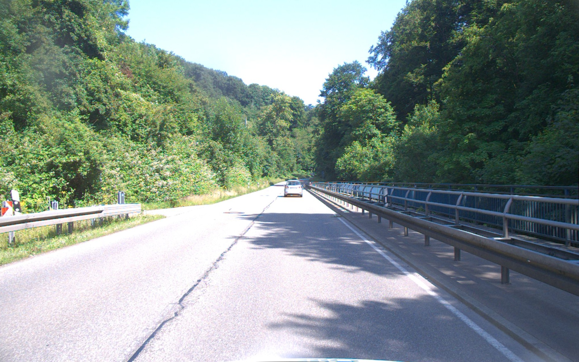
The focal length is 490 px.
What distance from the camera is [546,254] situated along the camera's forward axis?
528 centimetres

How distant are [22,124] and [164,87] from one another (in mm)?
18642

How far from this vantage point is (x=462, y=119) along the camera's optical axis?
120ft

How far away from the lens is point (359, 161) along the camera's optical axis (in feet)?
218

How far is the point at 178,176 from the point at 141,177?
2701 millimetres

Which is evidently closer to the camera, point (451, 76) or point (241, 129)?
point (451, 76)

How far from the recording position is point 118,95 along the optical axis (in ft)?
93.6

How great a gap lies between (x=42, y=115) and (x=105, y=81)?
5.97m

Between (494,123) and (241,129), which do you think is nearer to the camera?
(494,123)

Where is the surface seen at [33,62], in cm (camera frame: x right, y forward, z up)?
(-1219, 2279, 515)

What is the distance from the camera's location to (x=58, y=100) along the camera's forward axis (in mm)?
26819

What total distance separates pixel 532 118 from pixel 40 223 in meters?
30.9

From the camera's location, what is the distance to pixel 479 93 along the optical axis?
36.9 m

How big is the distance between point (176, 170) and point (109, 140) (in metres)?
5.16

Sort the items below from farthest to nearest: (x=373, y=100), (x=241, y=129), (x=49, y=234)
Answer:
(x=373, y=100), (x=241, y=129), (x=49, y=234)

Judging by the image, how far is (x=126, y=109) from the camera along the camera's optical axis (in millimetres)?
32323

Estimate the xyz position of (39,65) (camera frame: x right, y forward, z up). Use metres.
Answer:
(-12.17, 23.27, 5.11)

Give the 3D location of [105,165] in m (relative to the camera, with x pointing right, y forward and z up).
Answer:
(-9.75, 25.13, 0.60)

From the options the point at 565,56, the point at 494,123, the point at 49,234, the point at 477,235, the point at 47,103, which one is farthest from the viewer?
the point at 494,123

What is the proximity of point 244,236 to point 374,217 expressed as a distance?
21.0 feet

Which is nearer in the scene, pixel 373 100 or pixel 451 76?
pixel 451 76

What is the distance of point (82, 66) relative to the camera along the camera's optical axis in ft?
90.4

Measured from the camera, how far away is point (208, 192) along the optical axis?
115 feet
